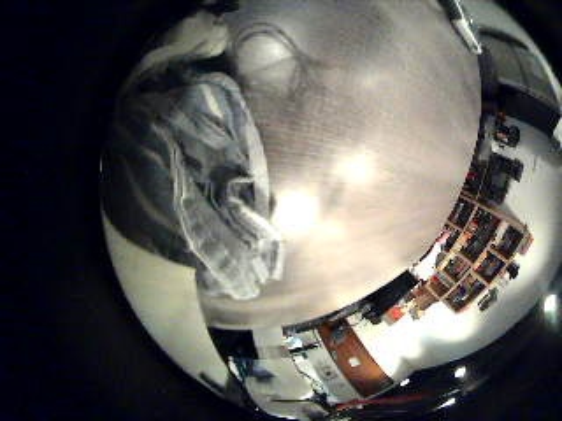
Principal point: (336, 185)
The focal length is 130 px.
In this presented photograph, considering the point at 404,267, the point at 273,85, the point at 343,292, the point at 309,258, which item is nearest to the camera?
the point at 273,85

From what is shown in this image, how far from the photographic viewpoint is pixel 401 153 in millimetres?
126

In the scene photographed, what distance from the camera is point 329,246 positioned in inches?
5.17

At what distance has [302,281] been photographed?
5.45 inches

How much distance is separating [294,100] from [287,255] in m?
0.127

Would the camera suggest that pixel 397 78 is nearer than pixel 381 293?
Yes

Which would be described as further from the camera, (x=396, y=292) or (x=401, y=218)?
(x=396, y=292)

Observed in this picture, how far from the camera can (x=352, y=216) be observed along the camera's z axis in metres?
0.128

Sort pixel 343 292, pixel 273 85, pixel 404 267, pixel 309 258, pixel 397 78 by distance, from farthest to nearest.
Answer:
pixel 404 267, pixel 343 292, pixel 309 258, pixel 397 78, pixel 273 85

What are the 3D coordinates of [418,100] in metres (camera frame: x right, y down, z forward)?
(0.088, -0.091, 0.111)

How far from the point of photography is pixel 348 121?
0.294 feet

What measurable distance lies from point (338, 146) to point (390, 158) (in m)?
0.059

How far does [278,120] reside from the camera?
0.070m

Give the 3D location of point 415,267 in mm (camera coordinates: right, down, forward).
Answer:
(749, 786, 1014)

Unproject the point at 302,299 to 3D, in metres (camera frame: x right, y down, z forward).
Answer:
(-0.053, 0.175, 0.159)

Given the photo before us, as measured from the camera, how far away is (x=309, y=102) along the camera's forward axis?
74 millimetres

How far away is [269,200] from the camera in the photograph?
0.085 m

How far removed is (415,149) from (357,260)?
163mm

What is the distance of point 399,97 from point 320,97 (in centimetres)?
7.6

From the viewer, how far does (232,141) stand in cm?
6.6

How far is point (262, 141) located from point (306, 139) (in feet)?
0.091

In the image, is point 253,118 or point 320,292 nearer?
point 253,118

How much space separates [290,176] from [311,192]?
0.80 inches
